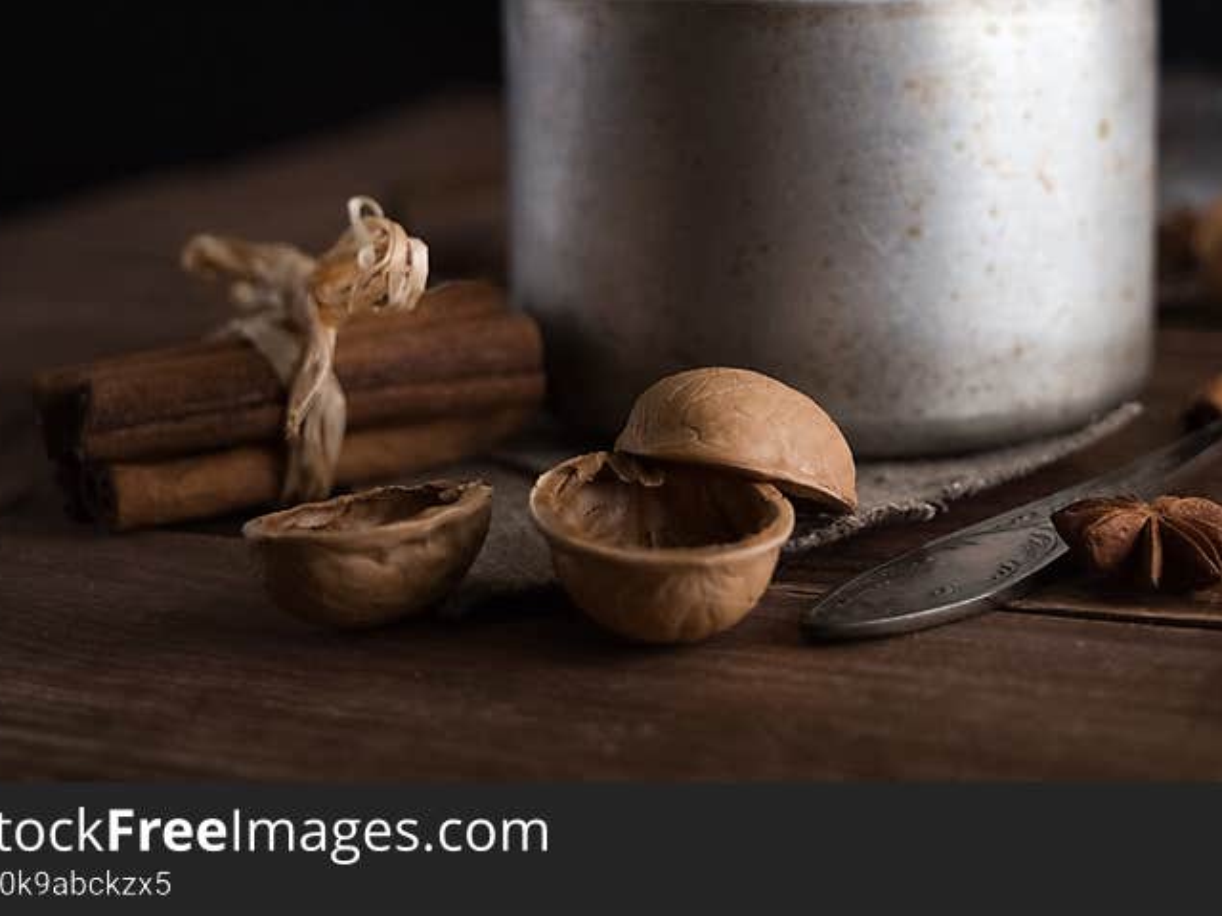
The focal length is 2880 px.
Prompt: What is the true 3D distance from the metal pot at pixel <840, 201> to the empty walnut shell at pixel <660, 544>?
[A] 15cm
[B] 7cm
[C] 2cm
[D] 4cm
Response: [B]

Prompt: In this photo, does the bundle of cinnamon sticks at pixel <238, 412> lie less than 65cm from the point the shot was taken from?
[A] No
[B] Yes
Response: [B]

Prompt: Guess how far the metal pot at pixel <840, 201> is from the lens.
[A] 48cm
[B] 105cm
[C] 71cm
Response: [A]

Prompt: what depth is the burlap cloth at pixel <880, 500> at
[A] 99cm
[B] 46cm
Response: [B]

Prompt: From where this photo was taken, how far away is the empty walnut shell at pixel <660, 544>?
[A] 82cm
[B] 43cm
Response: [B]

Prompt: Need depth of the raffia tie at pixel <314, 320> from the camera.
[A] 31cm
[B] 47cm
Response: [B]

